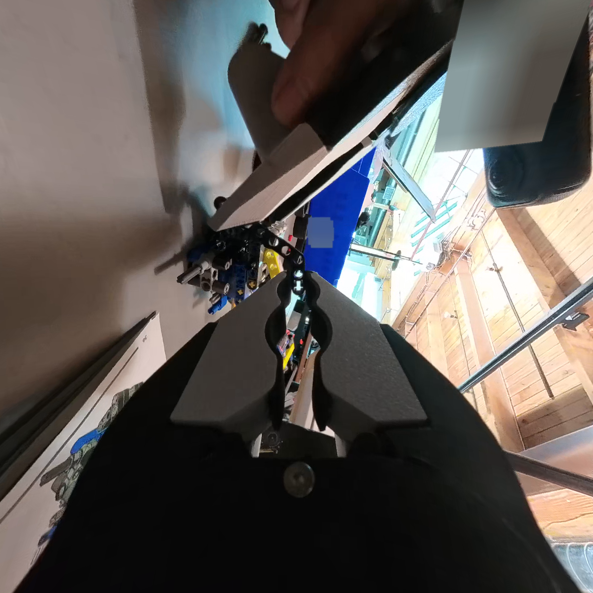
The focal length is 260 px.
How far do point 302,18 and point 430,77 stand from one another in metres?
0.06

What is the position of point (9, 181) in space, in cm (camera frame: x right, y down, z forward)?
(-7.1, -2.9, 6.6)

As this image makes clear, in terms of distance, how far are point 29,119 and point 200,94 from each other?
8.2cm

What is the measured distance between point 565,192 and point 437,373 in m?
0.12

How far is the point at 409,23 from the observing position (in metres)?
0.09

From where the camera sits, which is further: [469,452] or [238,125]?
[238,125]

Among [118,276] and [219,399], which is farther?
[118,276]

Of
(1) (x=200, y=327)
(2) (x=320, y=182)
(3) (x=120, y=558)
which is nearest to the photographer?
(3) (x=120, y=558)

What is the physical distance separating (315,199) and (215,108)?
16.19 inches

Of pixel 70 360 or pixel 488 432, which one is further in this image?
pixel 70 360

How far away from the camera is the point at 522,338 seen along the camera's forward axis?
9.414ft

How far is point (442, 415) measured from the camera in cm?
6.4

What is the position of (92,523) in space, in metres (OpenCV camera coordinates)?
(-0.036, 0.041, 0.047)

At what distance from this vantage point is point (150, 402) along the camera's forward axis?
68 millimetres

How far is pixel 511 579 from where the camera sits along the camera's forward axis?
3.8 centimetres

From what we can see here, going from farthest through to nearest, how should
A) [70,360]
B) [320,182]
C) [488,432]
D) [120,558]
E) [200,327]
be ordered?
1. [200,327]
2. [320,182]
3. [70,360]
4. [488,432]
5. [120,558]

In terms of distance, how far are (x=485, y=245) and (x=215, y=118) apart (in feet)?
18.95

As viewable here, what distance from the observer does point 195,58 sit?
0.12m

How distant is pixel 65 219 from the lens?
82mm

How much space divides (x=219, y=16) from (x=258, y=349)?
0.16m

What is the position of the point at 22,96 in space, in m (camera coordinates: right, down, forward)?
(-0.066, -0.048, 0.064)

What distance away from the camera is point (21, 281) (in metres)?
0.07

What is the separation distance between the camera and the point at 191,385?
0.07 m
